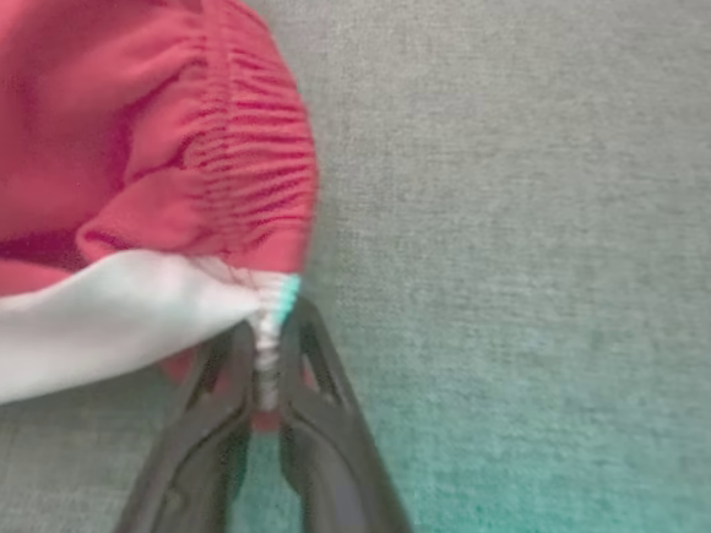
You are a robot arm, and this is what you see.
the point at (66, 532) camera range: 90 millimetres
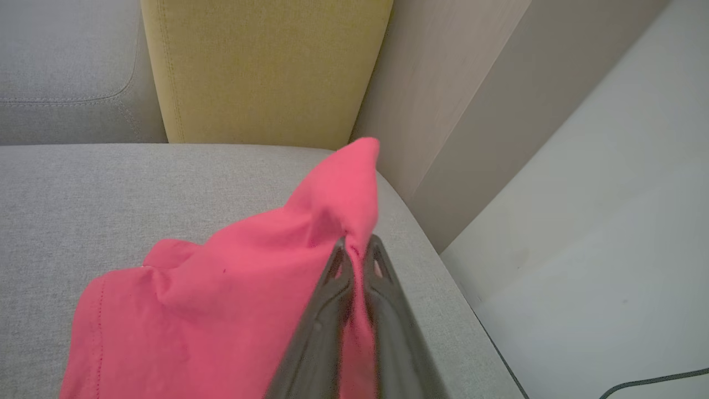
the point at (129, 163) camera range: 260 millimetres
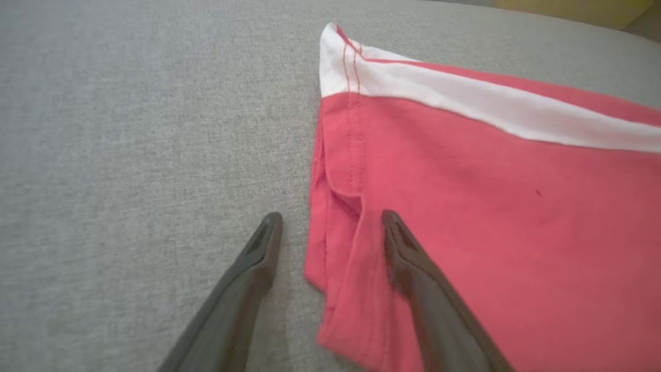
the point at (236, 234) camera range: 96 millimetres
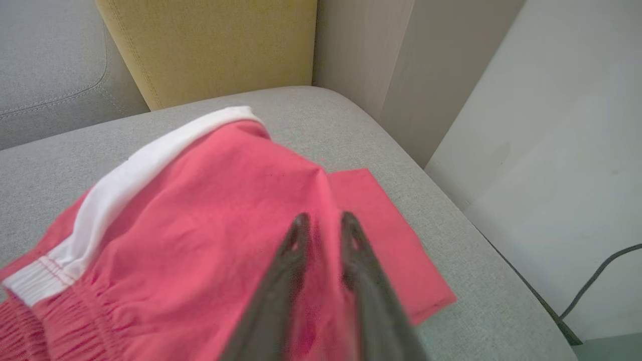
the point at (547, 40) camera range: 315 millimetres
